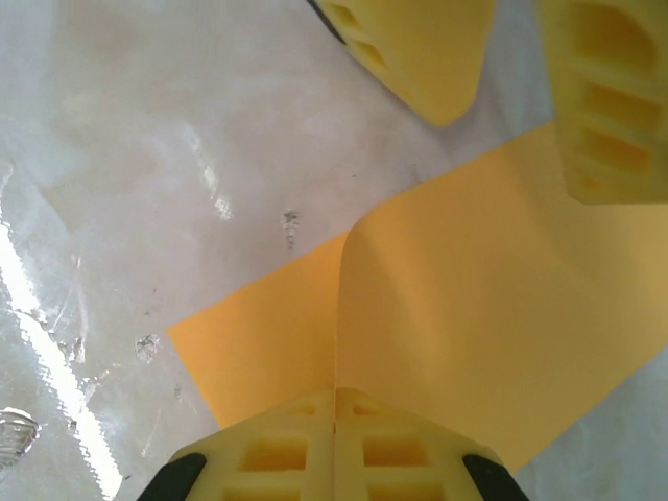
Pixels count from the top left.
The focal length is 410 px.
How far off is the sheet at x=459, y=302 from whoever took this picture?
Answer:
0.133 m
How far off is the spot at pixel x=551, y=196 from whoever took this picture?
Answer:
0.139 m
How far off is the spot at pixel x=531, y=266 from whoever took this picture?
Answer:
0.138 m
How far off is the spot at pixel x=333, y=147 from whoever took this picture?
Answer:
0.124 m
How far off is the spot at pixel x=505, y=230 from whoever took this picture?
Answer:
0.136 m
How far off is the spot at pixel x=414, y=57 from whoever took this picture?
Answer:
0.087 m
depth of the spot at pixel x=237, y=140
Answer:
0.120 m
